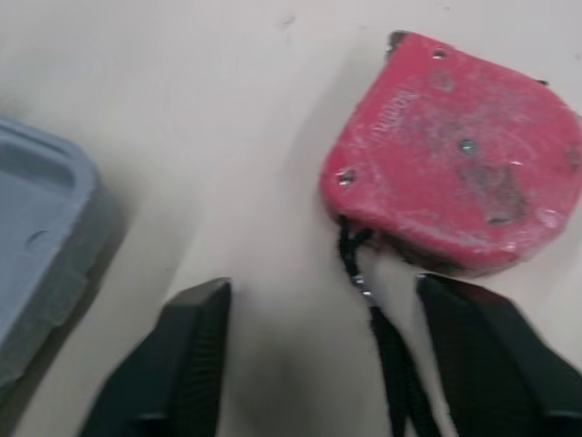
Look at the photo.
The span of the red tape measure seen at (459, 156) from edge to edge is 5.5 centimetres.
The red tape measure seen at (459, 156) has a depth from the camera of 9.7 centimetres.
